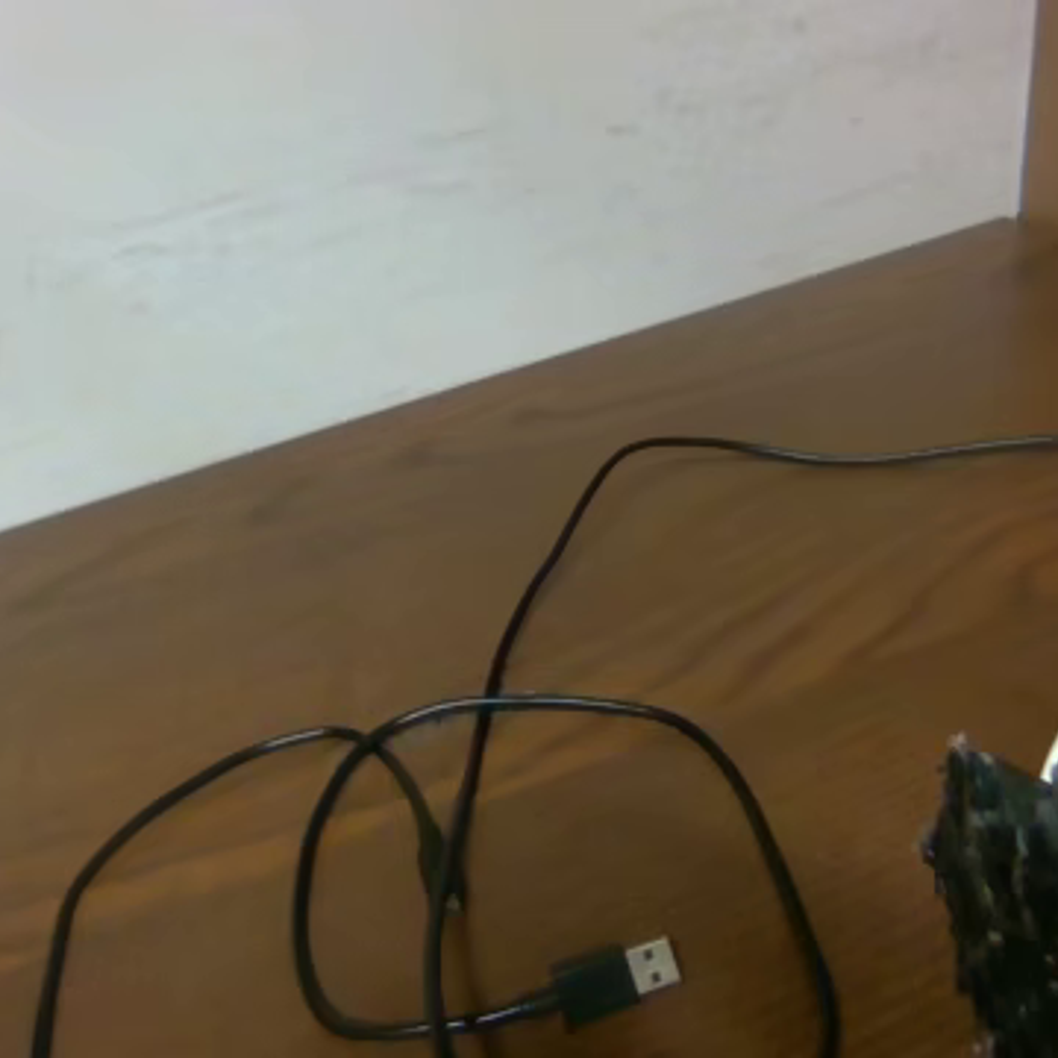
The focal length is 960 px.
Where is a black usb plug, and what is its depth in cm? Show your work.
Location: (606, 980)
Opposite edges: (559, 998), (673, 960)
Size in the image = sqrt((673 - 559)^2 + (998 - 960)^2) = 120 px
Physical size: about 3.2 cm
Depth = focal length * physical size / size in the image = 960 * 3.2 / 120 = 25.6 cm
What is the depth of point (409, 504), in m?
0.515
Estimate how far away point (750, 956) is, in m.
0.259
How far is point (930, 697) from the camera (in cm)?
32.2
